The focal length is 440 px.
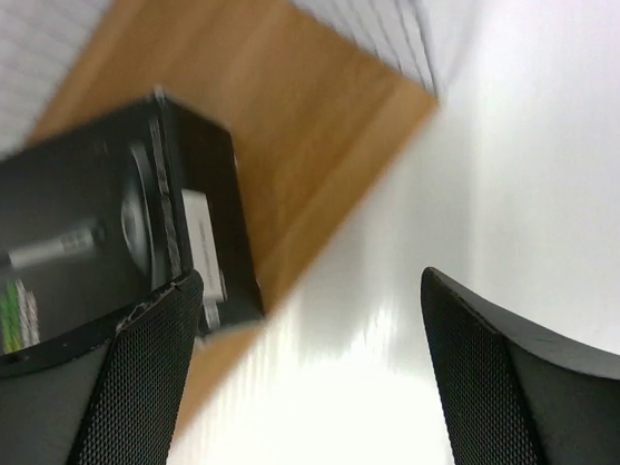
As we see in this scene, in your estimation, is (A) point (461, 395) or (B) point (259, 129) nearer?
(A) point (461, 395)

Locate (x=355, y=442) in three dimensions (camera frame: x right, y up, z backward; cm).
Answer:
(2.1, -9.4, -19.7)

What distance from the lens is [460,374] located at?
0.108 metres

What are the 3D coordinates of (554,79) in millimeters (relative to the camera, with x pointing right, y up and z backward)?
(101, 63, -176)

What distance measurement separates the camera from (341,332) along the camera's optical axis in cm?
20.2

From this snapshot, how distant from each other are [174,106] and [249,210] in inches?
2.37

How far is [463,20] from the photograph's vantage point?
0.189m

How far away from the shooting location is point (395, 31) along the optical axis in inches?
5.97

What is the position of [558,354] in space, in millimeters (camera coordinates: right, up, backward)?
(44, -21, -76)

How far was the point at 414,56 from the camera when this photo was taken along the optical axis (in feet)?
0.533

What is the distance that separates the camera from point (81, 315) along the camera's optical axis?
6.56 inches

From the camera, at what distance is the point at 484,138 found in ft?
0.605

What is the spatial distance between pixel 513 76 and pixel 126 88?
0.198m

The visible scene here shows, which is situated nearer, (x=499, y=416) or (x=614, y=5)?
(x=499, y=416)

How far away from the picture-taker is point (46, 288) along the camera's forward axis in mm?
174

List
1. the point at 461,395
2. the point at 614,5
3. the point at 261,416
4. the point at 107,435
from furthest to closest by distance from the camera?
the point at 261,416 > the point at 614,5 > the point at 461,395 > the point at 107,435

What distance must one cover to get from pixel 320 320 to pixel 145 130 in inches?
4.42

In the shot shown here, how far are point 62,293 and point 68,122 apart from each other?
128 mm

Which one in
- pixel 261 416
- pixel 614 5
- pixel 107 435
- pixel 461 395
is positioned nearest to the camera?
pixel 107 435

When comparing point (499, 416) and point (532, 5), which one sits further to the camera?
point (532, 5)

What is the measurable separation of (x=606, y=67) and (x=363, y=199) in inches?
4.33

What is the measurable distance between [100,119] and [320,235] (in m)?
0.102

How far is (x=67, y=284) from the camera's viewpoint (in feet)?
0.559
